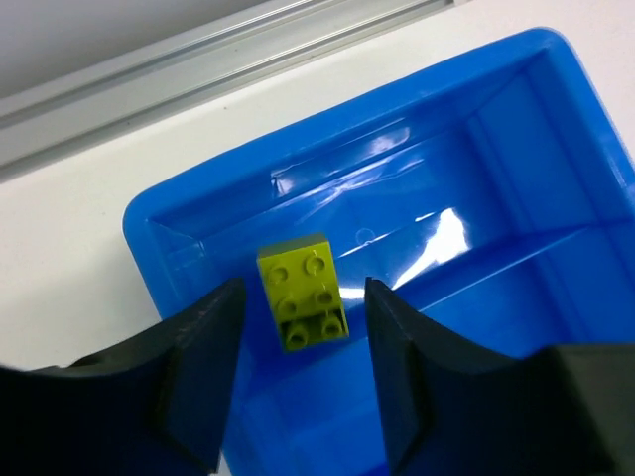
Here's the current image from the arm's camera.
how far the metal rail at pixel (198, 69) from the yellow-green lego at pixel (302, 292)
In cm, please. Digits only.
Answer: 15.8
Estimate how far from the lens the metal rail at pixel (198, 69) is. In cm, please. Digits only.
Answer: 23.7
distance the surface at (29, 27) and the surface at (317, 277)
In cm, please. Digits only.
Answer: 21.2
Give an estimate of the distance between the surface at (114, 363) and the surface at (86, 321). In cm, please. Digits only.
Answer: 17.5
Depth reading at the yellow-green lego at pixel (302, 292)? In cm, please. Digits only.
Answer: 17.0
